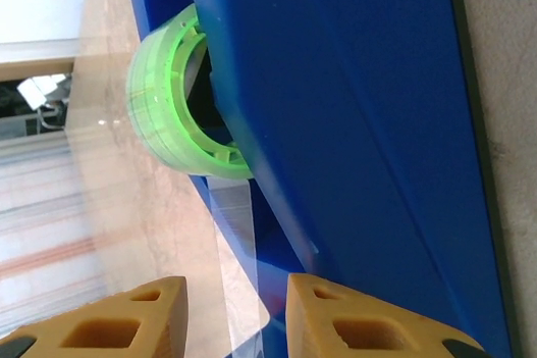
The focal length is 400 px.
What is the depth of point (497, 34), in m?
0.10
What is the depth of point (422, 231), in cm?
8.8
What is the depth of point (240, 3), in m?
0.07
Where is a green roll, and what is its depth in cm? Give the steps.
Position in the image: (182, 94)
Edges: (152, 32), (201, 176)
Size in the image = √((201 - 152)² + (176 - 32)²) = 152 px
Physical size ≈ 3.3 cm
Depth = focal length · physical size / size in the image = 400 · 3.3 / 152 = 8.7 cm
